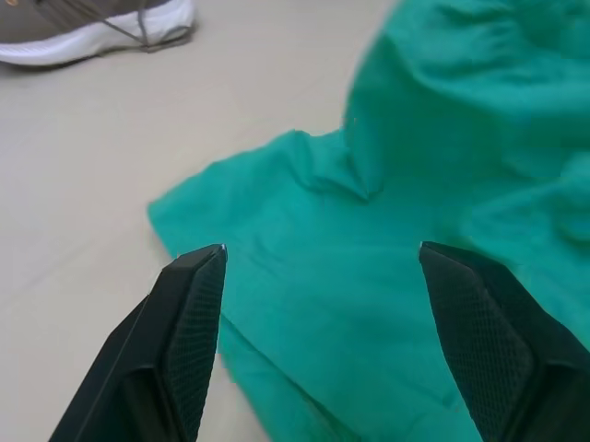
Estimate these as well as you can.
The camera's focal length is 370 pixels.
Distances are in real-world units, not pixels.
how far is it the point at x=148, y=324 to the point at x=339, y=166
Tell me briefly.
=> About 7.9 inches apart.
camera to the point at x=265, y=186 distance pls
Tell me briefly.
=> Depth: 9.7 inches.
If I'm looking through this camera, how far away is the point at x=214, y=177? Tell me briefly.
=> 9.6 inches, roughly.
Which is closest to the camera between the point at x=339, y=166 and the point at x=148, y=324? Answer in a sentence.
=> The point at x=148, y=324 is closer to the camera.
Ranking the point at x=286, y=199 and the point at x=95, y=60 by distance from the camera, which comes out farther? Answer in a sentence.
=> I'd go with the point at x=95, y=60.
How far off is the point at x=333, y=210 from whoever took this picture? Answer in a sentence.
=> The point at x=333, y=210 sits about 9.4 inches away.
